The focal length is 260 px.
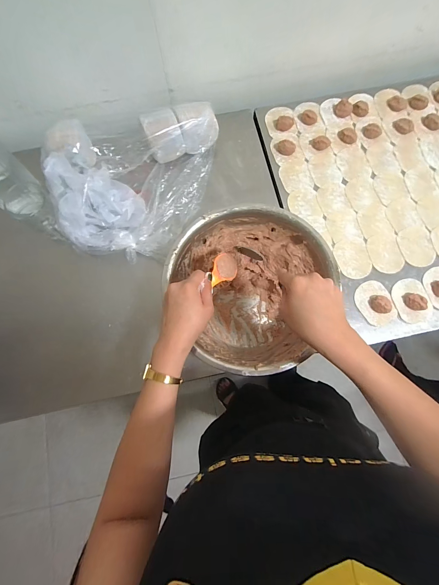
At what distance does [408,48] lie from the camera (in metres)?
0.629

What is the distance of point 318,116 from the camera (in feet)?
2.091

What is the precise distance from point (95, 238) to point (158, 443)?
41.6cm

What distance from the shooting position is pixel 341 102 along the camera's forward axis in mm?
627

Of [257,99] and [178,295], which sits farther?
[257,99]

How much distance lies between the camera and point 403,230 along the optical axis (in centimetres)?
57.7

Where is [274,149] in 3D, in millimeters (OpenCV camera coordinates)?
(131, -339, 622)

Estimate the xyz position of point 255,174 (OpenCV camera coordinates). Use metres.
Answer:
(0.086, -0.280, 0.622)

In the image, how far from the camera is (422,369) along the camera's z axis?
1.302 metres

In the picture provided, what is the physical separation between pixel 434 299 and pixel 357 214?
23.7 cm

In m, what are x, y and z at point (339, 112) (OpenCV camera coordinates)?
(0.288, -0.434, 0.633)

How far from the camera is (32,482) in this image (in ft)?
4.871

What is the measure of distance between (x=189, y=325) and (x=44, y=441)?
4.283ft

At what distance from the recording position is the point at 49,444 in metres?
1.210

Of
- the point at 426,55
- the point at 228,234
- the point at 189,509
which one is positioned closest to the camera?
the point at 189,509

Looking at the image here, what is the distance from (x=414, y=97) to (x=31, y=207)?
0.922 meters

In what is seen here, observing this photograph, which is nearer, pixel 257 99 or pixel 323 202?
pixel 323 202

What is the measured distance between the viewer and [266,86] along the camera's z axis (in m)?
0.646

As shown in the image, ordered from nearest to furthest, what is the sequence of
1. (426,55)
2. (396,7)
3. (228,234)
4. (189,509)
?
(189,509)
(228,234)
(396,7)
(426,55)

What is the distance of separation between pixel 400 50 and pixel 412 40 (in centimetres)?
2.8

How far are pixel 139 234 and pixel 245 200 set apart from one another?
0.253 meters

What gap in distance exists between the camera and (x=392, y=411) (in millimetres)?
279

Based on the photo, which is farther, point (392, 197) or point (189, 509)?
point (392, 197)
